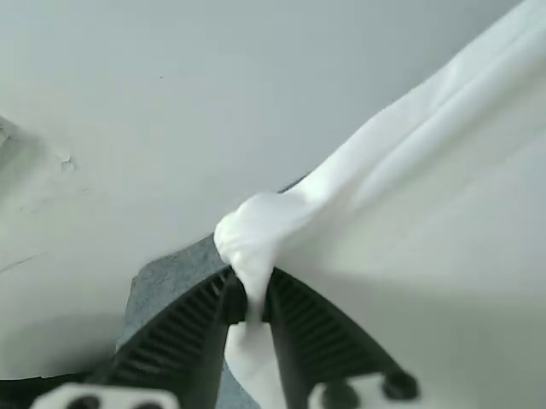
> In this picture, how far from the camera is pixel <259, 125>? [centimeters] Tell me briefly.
Close to 37.7 centimetres.
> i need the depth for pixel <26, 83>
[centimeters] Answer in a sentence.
Pixel <26, 83> sits about 33.3 centimetres away.
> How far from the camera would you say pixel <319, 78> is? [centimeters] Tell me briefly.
34.8 centimetres or so.
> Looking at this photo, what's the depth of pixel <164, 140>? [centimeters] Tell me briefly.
38.3 centimetres.
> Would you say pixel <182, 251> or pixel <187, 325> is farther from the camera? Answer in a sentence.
The farther one is pixel <182, 251>.
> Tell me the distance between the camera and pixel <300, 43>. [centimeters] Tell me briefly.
Roughly 32.7 centimetres from the viewpoint.
